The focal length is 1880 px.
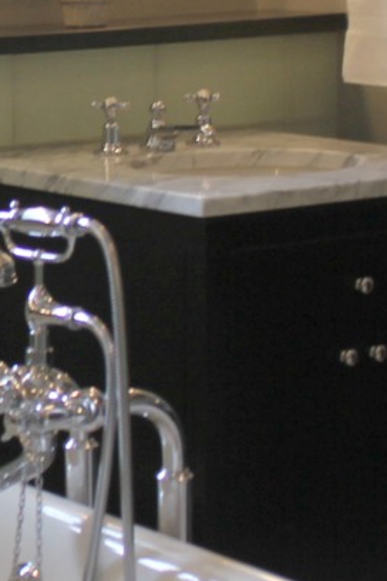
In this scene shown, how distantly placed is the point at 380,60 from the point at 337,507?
0.88m

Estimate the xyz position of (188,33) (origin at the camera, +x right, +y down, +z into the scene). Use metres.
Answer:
(-0.01, -0.47, 3.41)

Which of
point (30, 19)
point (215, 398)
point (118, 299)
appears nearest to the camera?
point (118, 299)

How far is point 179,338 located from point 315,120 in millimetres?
991

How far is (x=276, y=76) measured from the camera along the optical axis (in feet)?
11.8

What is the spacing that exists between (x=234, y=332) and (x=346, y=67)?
86 centimetres

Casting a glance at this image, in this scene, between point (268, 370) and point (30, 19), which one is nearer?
point (268, 370)

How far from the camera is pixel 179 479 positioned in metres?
2.17

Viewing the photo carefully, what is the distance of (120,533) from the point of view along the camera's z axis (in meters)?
2.16

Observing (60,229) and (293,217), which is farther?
(293,217)

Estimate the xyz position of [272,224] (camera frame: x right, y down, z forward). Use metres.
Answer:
(0.12, -0.10, 2.79)

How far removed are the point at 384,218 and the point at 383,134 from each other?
70 centimetres

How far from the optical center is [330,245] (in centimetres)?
286

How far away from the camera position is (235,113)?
11.6ft

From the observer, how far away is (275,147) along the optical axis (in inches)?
130

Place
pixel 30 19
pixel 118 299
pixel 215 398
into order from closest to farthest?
pixel 118 299
pixel 215 398
pixel 30 19

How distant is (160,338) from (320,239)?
0.29 m

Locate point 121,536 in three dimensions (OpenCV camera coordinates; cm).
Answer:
(-8, 28, 216)

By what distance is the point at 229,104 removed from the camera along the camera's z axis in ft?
11.6

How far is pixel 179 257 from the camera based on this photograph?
2772mm

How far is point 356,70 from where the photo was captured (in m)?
3.42

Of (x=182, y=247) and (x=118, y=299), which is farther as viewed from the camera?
(x=182, y=247)

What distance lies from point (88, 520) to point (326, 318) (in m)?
0.76
